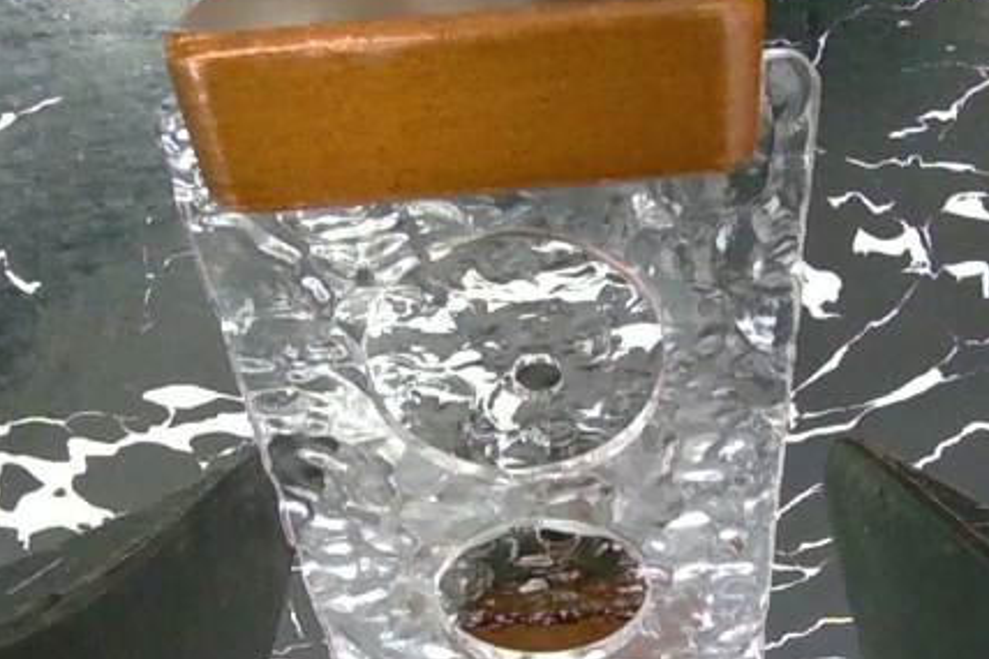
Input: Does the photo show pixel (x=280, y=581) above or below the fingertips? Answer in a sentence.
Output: Pixel (x=280, y=581) appears below the fingertips in the photo.
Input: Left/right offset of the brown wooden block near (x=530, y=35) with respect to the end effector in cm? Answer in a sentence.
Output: To be in line with the brown wooden block near (x=530, y=35), the fingertips should slide 0.3 cm left.
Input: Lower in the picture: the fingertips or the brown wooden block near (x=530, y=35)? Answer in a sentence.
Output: The fingertips are lower in the picture.
